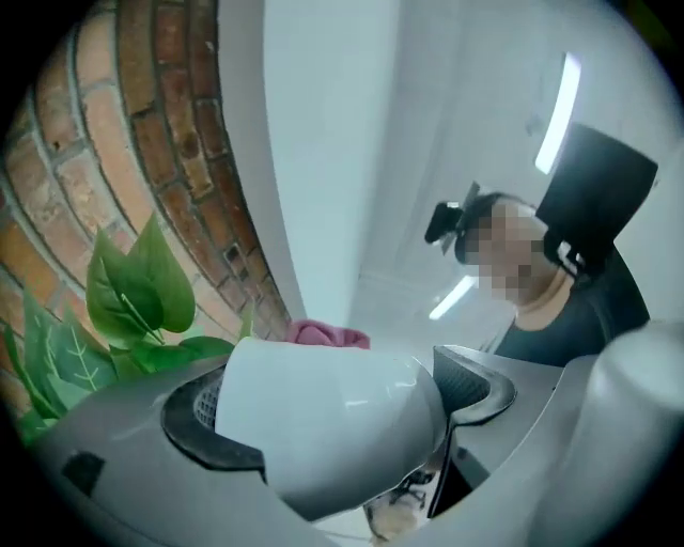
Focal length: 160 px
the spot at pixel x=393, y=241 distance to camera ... 228.2 cm.
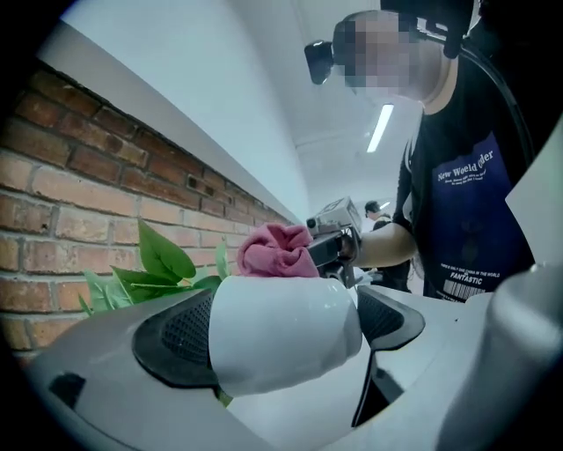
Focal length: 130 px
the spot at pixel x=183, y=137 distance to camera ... 25.9 cm.
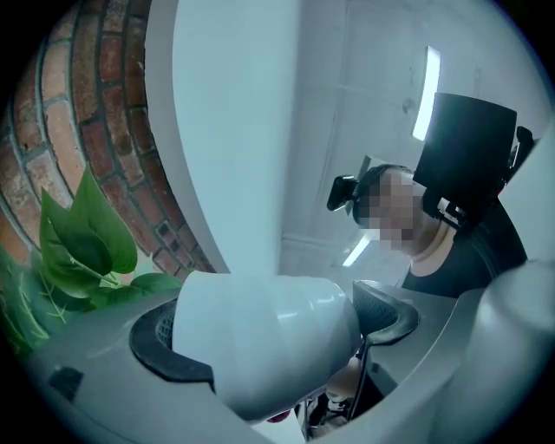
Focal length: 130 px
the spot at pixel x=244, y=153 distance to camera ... 46.9 cm.
